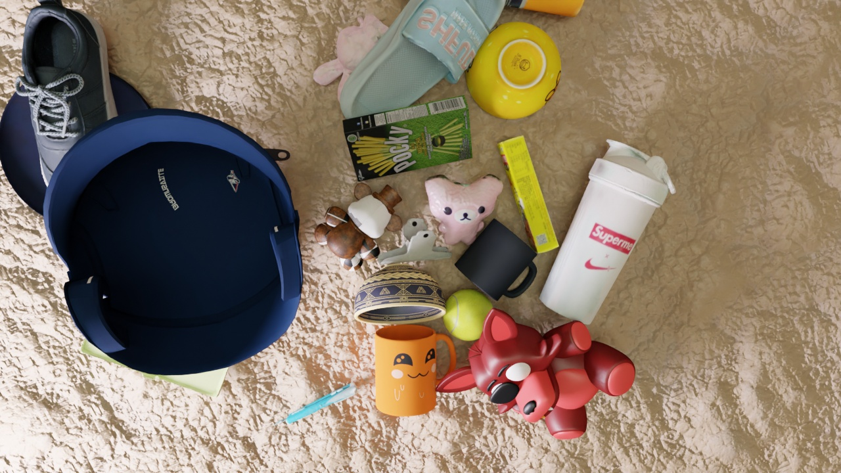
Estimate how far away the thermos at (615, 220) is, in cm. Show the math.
Edges: (647, 154), (557, 313)
True size across the view ≈ 22.8 cm
Size in pixels = √((647 − 557)² + (313 − 154)²) = 183 px
Focal length ≈ 600 px
Distance from the camera = focal length × true size ÷ size in pixels = 600 × 22.8 ÷ 183 = 74.8 cm
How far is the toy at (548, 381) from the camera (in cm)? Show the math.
Edges: (481, 332), (628, 390)
True size across the view ≈ 19.4 cm
Size in pixels = √((628 − 481)² + (390 − 332)²) = 158 px
Distance from the camera = focal length × true size ÷ size in pixels = 600 × 19.4 ÷ 158 = 73.7 cm
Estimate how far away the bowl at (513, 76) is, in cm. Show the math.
Edges: (514, 21), (514, 119)
True size across the view ≈ 11.9 cm
Size in pixels = 119 − 21 = 98 px
Distance from the camera = focal length × true size ÷ size in pixels = 600 × 11.9 ÷ 98 = 72.9 cm
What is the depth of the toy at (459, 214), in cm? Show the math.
Edges: (424, 187), (503, 187)
True size across the view ≈ 9.9 cm
Size in pixels = 503 − 424 = 79 px
Distance from the camera = focal length × true size ÷ size in pixels = 600 × 9.9 ÷ 79 = 75.2 cm
